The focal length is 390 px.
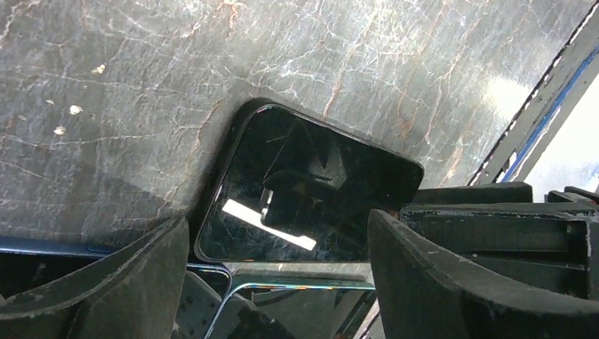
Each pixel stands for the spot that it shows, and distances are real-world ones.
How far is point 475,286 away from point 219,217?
0.339 ft

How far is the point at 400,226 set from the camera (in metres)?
0.123

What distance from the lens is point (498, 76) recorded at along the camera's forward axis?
0.901ft

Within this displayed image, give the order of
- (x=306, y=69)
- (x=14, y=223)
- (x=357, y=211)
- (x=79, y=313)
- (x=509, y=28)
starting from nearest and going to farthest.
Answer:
(x=79, y=313)
(x=14, y=223)
(x=306, y=69)
(x=357, y=211)
(x=509, y=28)

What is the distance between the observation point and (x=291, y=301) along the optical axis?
0.215 meters

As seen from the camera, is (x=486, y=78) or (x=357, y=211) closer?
(x=357, y=211)

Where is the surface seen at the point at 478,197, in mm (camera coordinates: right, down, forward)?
(109, 17, 239)

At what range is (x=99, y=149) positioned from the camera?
0.379 ft

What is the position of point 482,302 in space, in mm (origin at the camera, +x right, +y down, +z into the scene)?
(31, 22, 65)

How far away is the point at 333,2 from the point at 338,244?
0.129 meters

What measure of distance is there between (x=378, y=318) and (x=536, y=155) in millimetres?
241

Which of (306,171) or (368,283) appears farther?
(368,283)

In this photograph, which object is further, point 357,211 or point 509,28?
point 509,28

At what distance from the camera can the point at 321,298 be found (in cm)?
23.5

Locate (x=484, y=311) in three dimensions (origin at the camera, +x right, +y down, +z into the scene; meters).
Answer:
(0.030, 0.023, 0.063)

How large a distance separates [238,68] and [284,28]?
23 mm

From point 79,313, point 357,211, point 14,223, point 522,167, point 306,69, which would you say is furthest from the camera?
point 522,167

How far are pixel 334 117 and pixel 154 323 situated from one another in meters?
0.116

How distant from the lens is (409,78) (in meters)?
0.206

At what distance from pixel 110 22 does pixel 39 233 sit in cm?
6.7

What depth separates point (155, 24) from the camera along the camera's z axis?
11.0cm

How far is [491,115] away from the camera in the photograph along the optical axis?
29.7 centimetres

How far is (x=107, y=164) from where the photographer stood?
11.9cm
